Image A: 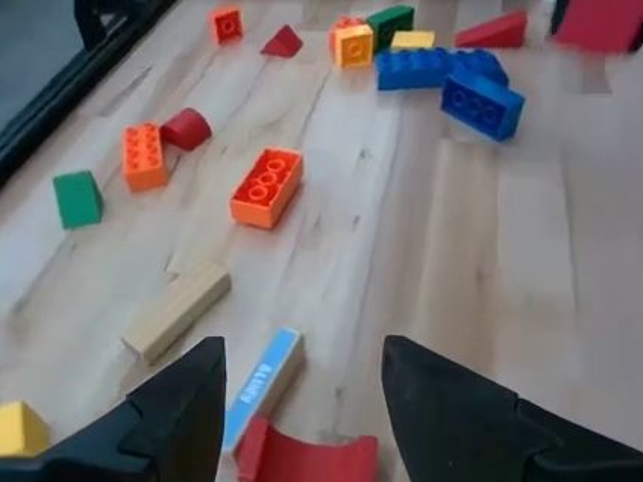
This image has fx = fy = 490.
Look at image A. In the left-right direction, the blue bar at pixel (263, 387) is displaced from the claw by 8mm left.
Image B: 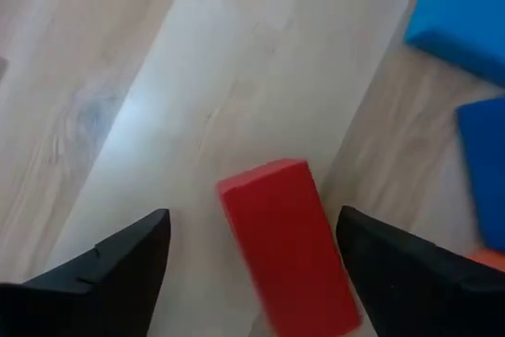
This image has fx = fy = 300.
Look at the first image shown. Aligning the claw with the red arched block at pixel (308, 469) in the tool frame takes 14mm right and 110mm down.
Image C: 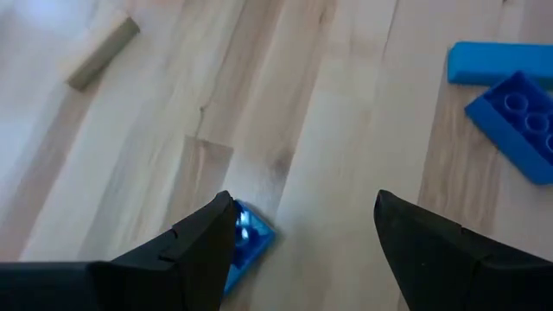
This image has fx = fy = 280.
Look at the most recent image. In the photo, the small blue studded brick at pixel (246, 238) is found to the left of the gripper.
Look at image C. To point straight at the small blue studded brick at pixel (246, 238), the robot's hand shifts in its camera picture down.
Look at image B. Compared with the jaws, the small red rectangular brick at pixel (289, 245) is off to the right.
